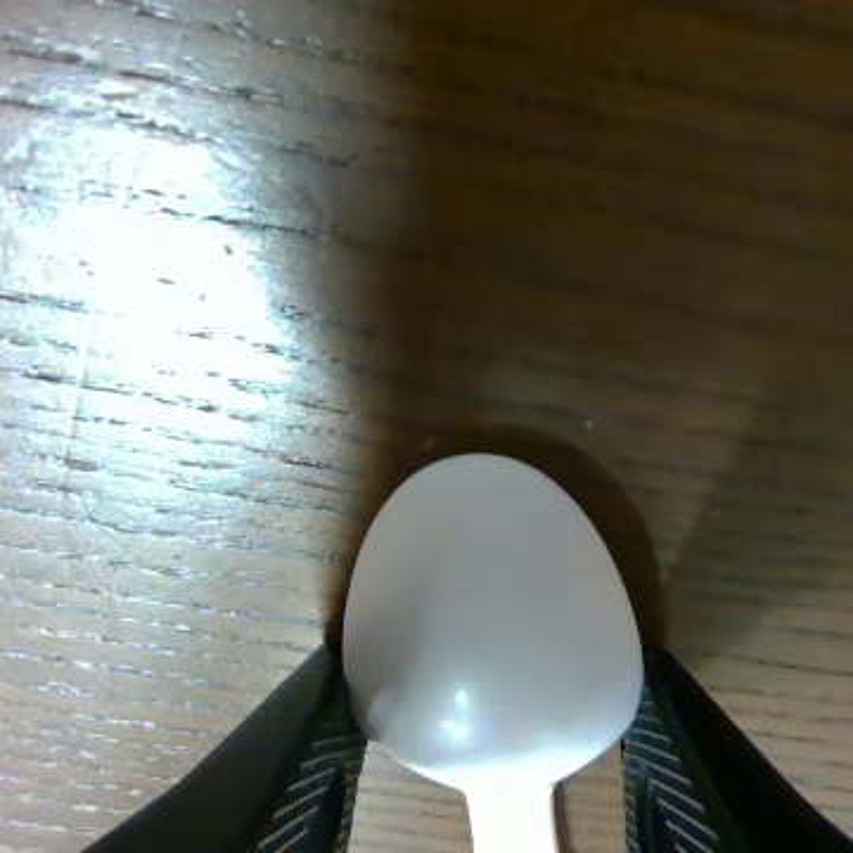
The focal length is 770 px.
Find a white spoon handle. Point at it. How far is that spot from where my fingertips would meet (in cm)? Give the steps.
Where the fingertips would meet: at (484, 705), depth ~ 9.5 cm
White spoon handle: at (510, 813), depth ~ 11.5 cm
Ahead = object depth - fingertip depth = 11.5 - 9.5 = 2.0 cm
Right of the fingertips ~ 0.4 cm
Down from the fingertips ~ 2.4 cm
Total distance = sqrt(ahead**2 + right**2 + down**2) = sqrt(2.0**2 + 0.4**2 + 2.4**2) = 3.1 cm
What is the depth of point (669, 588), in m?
0.09
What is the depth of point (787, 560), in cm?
8.6
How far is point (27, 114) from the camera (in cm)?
5.9
